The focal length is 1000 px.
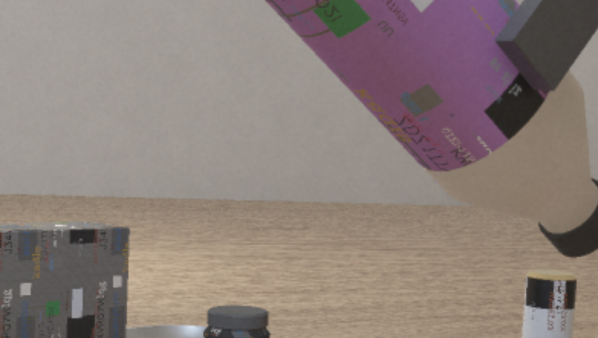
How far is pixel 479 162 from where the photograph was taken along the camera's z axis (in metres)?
0.337

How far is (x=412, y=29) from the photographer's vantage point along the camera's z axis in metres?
0.310

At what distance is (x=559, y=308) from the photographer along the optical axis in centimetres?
99.6

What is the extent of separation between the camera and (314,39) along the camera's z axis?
32.3cm

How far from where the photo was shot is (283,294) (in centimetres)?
169.4
